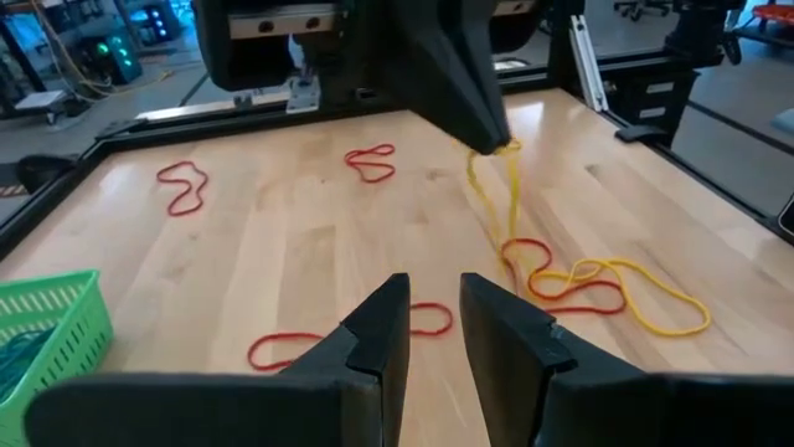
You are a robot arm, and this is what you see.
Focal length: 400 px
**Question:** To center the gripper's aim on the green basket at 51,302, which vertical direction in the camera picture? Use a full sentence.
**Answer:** To point straight at the green basket at 51,302, the robot's hand shifts in its camera picture down.

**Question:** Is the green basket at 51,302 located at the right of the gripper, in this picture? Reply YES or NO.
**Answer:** NO.

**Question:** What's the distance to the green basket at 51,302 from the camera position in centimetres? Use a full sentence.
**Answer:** The green basket at 51,302 sits 30 cm from the camera.

